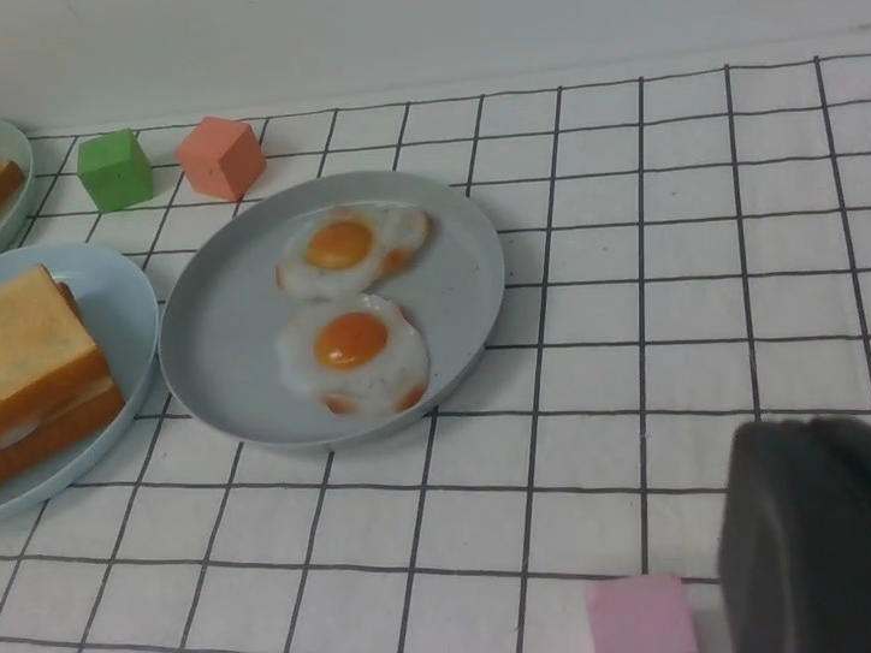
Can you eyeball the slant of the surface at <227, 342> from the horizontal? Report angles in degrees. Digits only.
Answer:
2
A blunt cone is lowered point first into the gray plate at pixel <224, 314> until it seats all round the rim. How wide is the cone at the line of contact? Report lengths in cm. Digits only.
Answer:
17.4
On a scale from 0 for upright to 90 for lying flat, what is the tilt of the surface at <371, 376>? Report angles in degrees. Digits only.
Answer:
88
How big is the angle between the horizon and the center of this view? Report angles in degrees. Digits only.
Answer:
48
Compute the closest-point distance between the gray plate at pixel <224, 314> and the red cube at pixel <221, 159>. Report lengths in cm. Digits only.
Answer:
3.8
